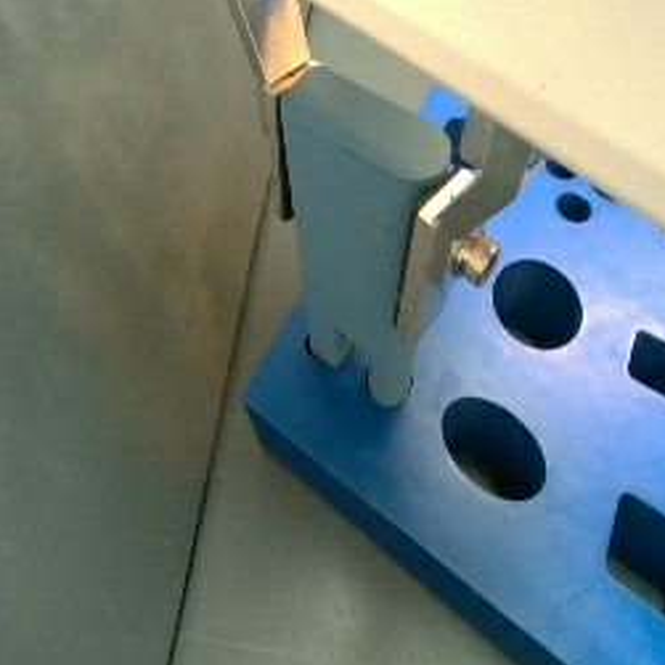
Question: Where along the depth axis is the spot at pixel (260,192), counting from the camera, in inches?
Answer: ~12.9 inches

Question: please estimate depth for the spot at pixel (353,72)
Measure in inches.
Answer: ~15.6 inches

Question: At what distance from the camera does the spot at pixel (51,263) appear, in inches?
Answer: ~8.1 inches

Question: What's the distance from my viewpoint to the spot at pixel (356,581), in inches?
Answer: ~8.4 inches

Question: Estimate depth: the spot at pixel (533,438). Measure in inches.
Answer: ~7.4 inches

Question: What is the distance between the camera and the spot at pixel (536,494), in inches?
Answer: ~7.0 inches

